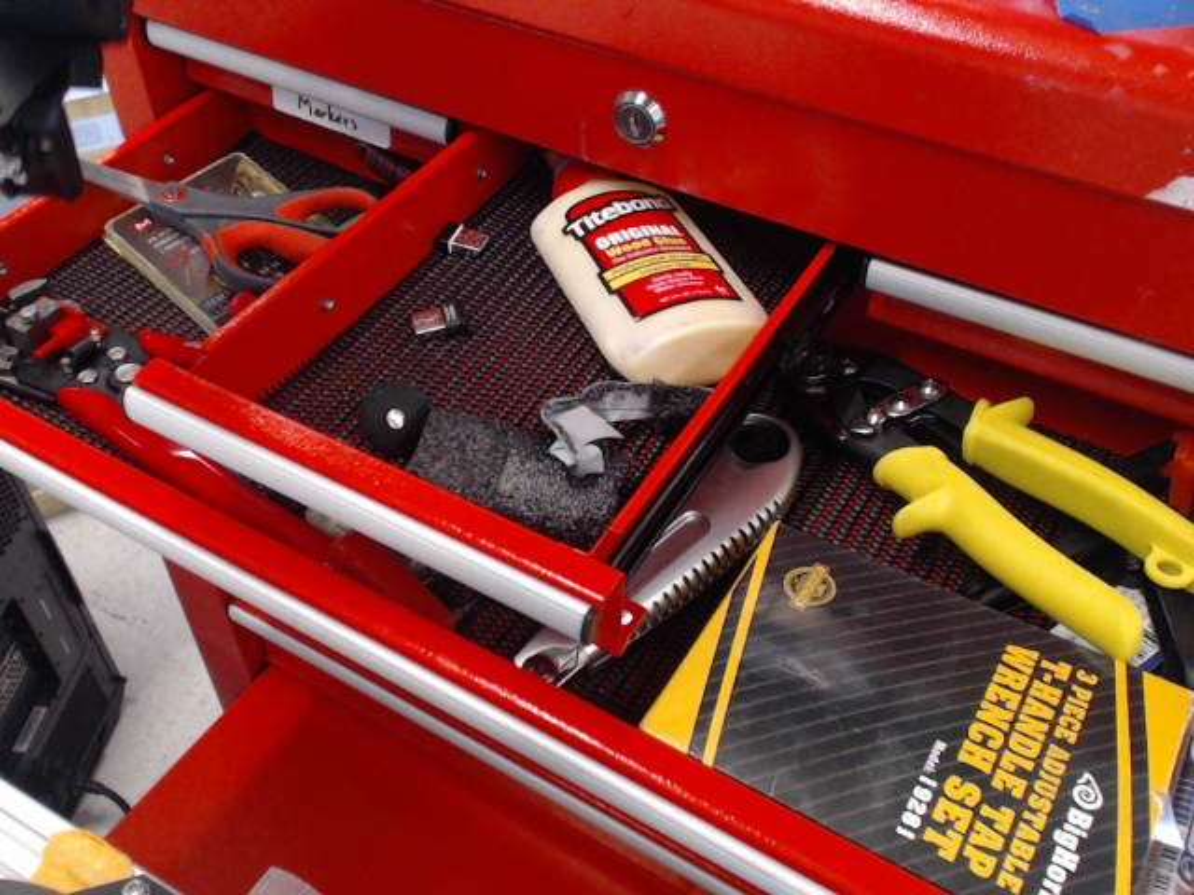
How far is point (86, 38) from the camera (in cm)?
35.3
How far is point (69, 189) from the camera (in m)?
0.388
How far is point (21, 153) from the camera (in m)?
0.354
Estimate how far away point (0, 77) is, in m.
0.341
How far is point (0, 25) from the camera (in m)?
0.348
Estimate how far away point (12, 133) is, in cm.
35.4
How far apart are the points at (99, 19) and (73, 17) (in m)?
0.008
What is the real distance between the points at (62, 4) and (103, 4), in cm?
1.2
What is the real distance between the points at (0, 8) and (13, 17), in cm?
0.4
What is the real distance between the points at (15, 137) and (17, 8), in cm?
3.8
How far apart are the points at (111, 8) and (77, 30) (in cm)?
1.6
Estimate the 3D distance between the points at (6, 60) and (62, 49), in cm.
1.6
